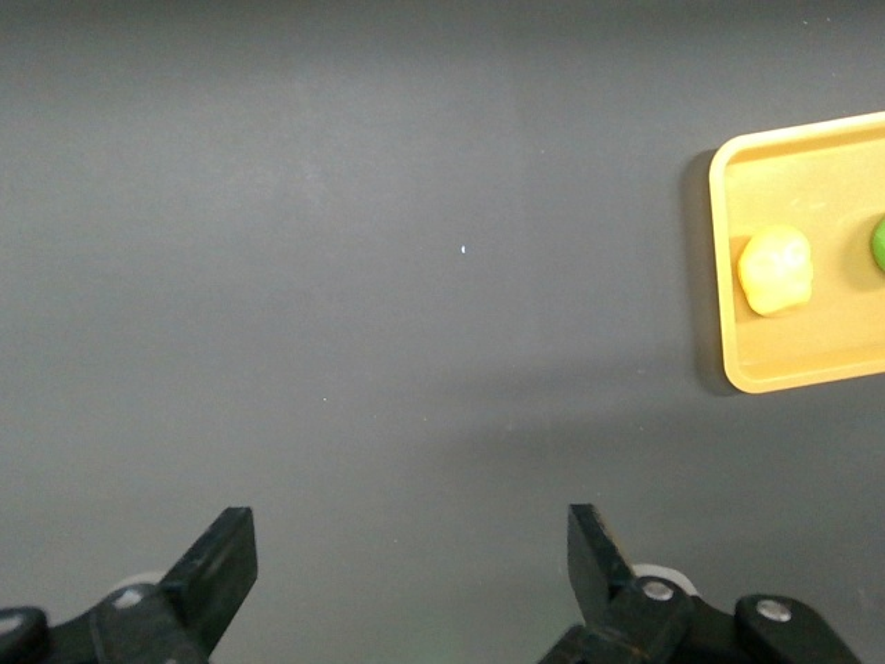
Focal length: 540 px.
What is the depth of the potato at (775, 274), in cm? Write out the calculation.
Actual size ≈ 8.6 cm
Opposite edges: (775, 226), (775, 313)
Size in the image = 313 - 226 = 87 px
Distance = focal length · actual size / size in the image = 540 · 8.6 / 87 = 53.4 cm
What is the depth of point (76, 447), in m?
0.561
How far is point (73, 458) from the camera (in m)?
0.562
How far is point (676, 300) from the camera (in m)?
0.561
